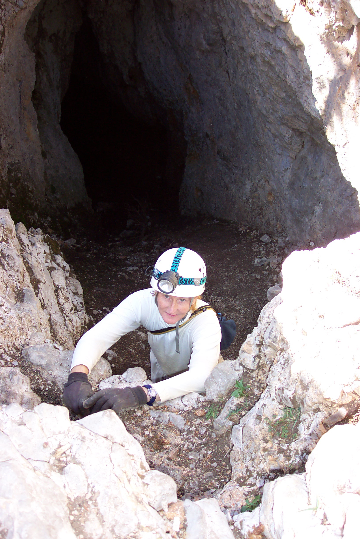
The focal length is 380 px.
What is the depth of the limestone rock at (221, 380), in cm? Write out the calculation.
Opposite edges: (238, 359), (206, 396)
Actual size ~ 31.9 cm
Size in the image = sqrt((238 - 206)**2 + (396 - 359)**2) = 49 px
Distance = focal length * actual size / size in the image = 380 * 31.9 / 49 = 247.4 cm
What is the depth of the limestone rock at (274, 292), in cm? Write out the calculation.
Opposite edges: (267, 298), (281, 287)
Actual size ~ 25.0 cm
Size in the image = sqrt((281 - 267)**2 + (298 - 287)**2) = 18 px
Distance = focal length * actual size / size in the image = 380 * 25.0 / 18 = 527.8 cm
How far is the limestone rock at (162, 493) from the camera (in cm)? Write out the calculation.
Opposite edges: (158, 470), (158, 511)
Actual size ~ 17.7 cm
Size in the image = 511 - 470 = 41 px
Distance = focal length * actual size / size in the image = 380 * 17.7 / 41 = 164.0 cm
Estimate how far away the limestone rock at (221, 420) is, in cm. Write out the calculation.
Opposite edges: (232, 396), (217, 436)
Actual size ~ 25.3 cm
Size in the image = sqrt((232 - 217)**2 + (436 - 396)**2) = 43 px
Distance = focal length * actual size / size in the image = 380 * 25.3 / 43 = 223.6 cm
